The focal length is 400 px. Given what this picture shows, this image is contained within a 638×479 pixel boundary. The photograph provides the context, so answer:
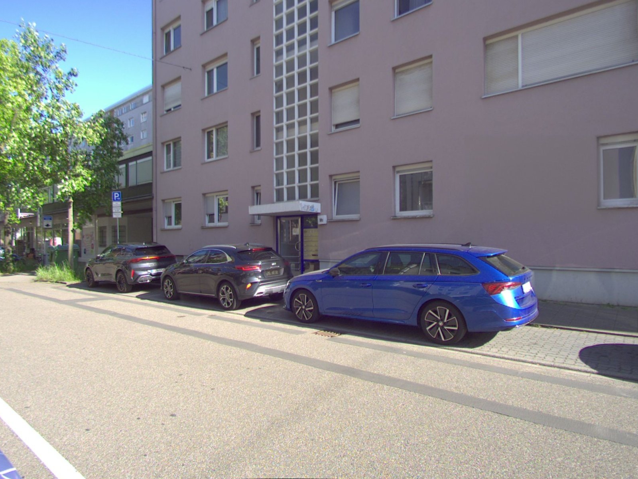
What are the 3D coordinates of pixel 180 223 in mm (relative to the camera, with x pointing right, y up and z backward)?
(-7261, 813, -20374)

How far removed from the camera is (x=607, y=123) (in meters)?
8.52

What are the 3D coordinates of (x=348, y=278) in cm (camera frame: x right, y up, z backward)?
(50, -67, -709)

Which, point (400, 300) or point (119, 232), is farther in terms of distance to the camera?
point (119, 232)

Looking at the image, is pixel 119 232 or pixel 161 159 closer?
pixel 161 159

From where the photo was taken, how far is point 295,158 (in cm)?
1540

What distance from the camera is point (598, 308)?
325 inches

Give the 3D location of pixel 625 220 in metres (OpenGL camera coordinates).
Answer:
(6.04, 0.38, -8.35)

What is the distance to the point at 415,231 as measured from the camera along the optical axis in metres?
11.0

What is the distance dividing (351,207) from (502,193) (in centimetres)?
474

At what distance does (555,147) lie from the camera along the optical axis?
9273 mm

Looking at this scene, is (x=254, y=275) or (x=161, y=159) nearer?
(x=254, y=275)

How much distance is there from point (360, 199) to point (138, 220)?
70.5 feet

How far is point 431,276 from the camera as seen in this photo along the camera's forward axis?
246 inches

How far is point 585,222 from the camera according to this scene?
8.75m

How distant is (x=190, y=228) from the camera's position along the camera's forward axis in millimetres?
17447

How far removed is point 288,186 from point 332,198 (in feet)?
6.27

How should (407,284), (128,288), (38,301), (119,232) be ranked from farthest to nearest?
(119,232), (128,288), (38,301), (407,284)

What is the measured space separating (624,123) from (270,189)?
32.5 feet

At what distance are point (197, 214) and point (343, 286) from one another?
1175cm

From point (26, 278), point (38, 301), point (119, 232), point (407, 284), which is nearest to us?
point (407, 284)

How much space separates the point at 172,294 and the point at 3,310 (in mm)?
3967

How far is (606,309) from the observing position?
8.18m
